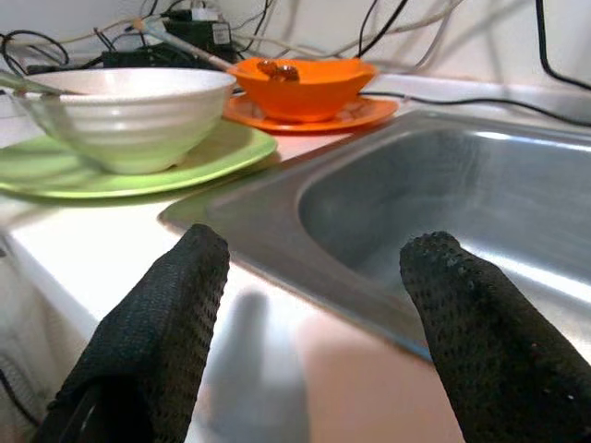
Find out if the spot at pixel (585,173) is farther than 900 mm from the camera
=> nope
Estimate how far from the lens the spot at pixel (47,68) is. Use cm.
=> Maybe 59.6 cm.
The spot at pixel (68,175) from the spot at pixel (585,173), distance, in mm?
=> Approximately 494 mm.
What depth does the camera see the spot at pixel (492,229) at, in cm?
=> It's roughly 45.8 cm from the lens.
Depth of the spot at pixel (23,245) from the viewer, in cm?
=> Close to 21.1 cm.
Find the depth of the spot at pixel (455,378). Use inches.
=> 3.0 in or so.
